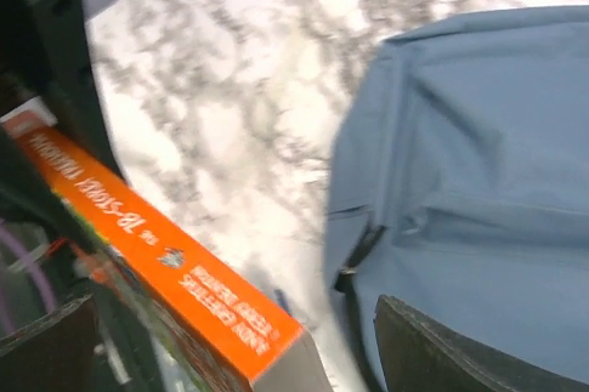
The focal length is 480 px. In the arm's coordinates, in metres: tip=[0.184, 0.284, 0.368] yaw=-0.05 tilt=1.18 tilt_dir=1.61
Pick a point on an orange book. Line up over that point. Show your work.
Orange book: pixel (176, 271)
Spot straight below the gripper: (234, 306)
Error right in the picture: about -0.021 m
Error up in the picture: about 0.014 m
Picture right, in the arm's axes = (cos(yaw), sin(yaw)) = (cos(-0.05), sin(-0.05)) = (0.999, -0.050)
Picture up, in the arm's axes = (-sin(yaw), cos(yaw)) = (0.050, 0.999)
Move = error right * picture right + error up * picture up = -0.021 * (0.999, -0.050) + 0.014 * (0.050, 0.999) = (-0.020, 0.015) m
Target = tip + move = (0.184, 0.284) + (-0.020, 0.015) = (0.164, 0.299) m
Distance to move = sqrt((-0.020)^2 + 0.015^2) = 0.025 m
Lined up before the move (within 0.02 m)? 0.025 >= 0.02, so no
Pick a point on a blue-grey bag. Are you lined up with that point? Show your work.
Blue-grey bag: pixel (504, 180)
Spot straight below the gripper: (234, 306)
Error right in the picture: about 0.160 m
Error up in the picture: about 0.134 m
Picture right, in the arm's axes = (cos(yaw), sin(yaw)) = (cos(-0.05), sin(-0.05)) = (0.999, -0.050)
Picture up, in the arm's axes = (-sin(yaw), cos(yaw)) = (0.050, 0.999)
Move = error right * picture right + error up * picture up = 0.160 * (0.999, -0.050) + 0.134 * (0.050, 0.999) = (0.167, 0.126) m
Target = tip + move = (0.184, 0.284) + (0.167, 0.126) = (0.351, 0.410) m
Distance to move = sqrt(0.167^2 + 0.126^2) = 0.209 m
Lined up (within 0.02 m)? 0.209 >= 0.02, so no
